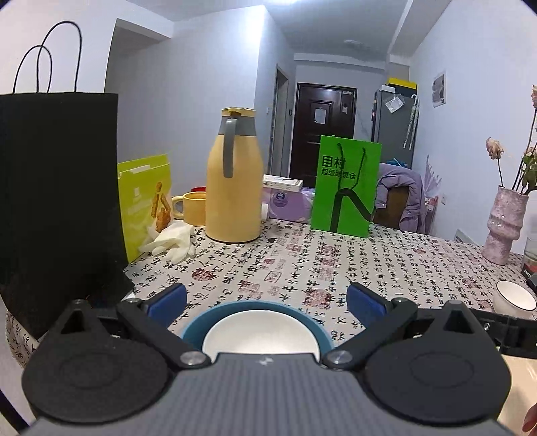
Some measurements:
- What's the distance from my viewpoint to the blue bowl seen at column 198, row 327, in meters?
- 0.24 meters.
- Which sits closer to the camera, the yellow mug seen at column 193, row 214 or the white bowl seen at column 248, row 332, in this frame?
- The white bowl.
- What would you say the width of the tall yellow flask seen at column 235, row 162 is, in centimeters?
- 13 centimeters.
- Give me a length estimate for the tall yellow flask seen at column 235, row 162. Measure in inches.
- 12 inches.
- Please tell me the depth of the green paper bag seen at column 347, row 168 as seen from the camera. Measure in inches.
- 26 inches.
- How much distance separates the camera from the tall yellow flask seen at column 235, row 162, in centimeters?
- 54 centimeters.
